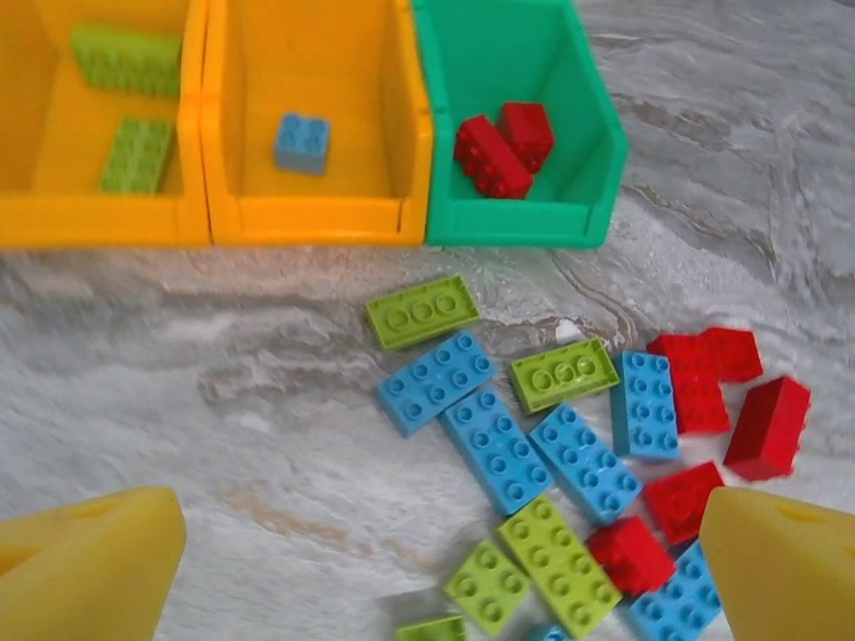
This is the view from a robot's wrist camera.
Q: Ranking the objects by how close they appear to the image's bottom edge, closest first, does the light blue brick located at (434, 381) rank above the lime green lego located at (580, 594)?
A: no
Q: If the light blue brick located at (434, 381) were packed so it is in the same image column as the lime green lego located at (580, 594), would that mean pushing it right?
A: yes
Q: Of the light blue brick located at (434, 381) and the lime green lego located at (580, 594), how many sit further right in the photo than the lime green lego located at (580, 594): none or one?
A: none
